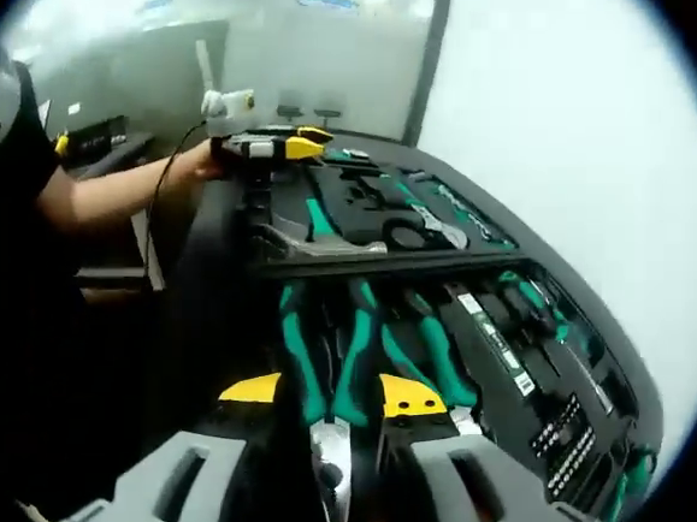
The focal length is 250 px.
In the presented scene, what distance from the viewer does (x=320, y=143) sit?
0.355m

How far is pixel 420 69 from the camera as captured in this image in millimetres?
773

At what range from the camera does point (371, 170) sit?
1.321 feet

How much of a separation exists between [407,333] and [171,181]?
1.330ft

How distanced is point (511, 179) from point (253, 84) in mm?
893

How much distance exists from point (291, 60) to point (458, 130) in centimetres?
62.7

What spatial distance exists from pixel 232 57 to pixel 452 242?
0.935 meters

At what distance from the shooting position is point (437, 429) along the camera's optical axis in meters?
0.066

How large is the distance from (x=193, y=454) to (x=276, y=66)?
100.2cm

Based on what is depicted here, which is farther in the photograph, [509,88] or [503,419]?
[509,88]

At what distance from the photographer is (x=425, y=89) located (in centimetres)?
80.7

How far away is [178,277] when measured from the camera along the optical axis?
178 mm

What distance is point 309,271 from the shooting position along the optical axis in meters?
0.181

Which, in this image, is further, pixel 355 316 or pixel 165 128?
pixel 165 128

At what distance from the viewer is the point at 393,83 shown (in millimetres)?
809

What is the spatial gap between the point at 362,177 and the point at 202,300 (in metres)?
0.284

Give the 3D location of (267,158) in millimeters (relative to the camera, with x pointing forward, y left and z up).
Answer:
(311, 107, 139)

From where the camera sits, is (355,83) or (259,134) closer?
(259,134)

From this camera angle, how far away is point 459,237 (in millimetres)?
272

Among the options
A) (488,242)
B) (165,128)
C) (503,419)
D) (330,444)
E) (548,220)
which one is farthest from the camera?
(165,128)

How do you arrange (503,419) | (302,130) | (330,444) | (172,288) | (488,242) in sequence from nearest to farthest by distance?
(330,444), (503,419), (172,288), (488,242), (302,130)

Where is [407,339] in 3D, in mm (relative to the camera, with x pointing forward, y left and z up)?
(159, -39, -52)

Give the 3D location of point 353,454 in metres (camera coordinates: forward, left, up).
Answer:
(0.082, -0.003, -0.079)
